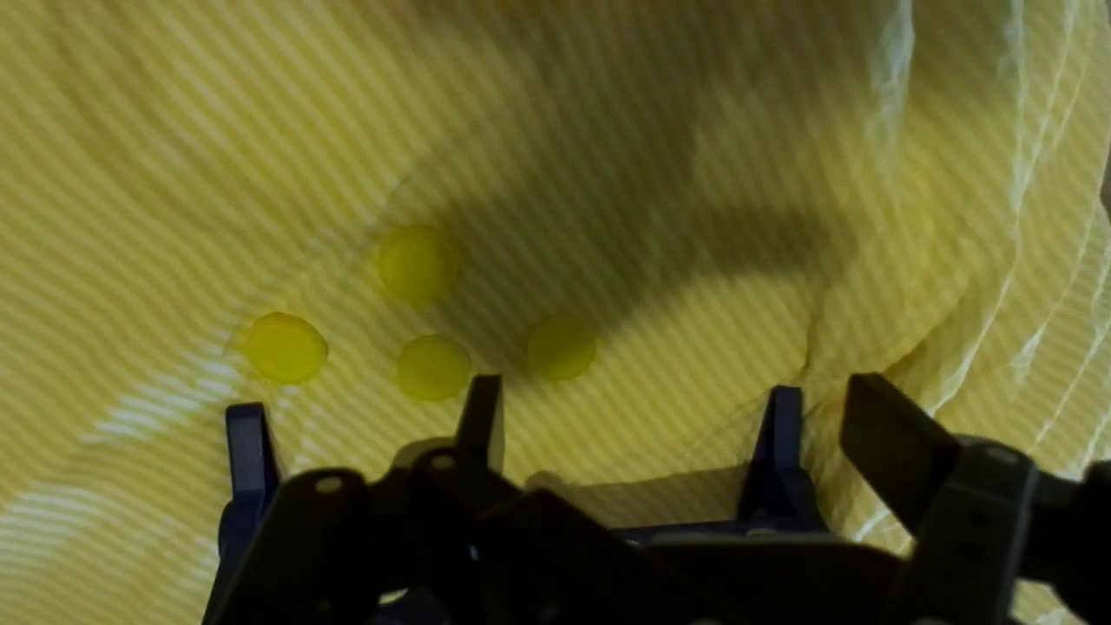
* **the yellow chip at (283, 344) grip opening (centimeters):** 3
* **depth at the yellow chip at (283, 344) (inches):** 10
